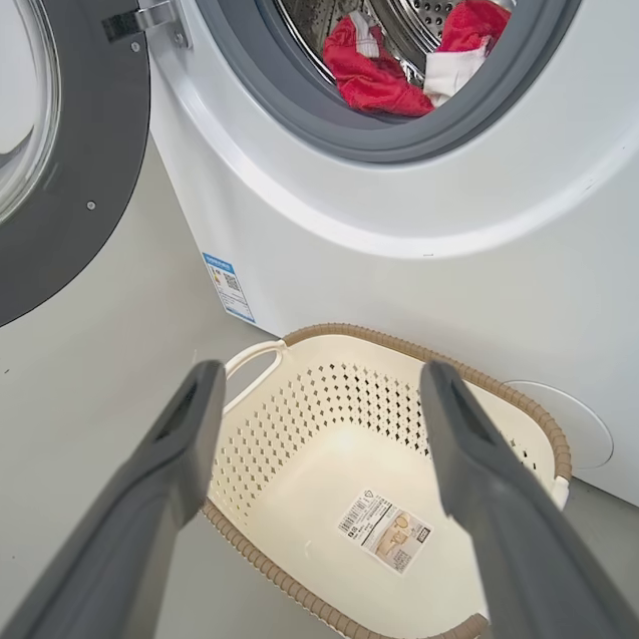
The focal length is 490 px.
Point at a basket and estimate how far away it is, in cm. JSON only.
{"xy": [322, 505], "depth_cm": 50.6}
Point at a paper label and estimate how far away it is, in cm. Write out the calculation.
Pixel: (384, 530)
Edges: (351, 506), (418, 552)
Apparent size = √((418 - 351)² + (552 - 506)²) = 81 px
Actual size ≈ 7.5 cm
Depth = focal length × actual size / apparent size = 490 × 7.5 / 81 = 45.4 cm
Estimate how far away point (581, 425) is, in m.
0.411
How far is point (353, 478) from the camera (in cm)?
52.1
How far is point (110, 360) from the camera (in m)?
0.769
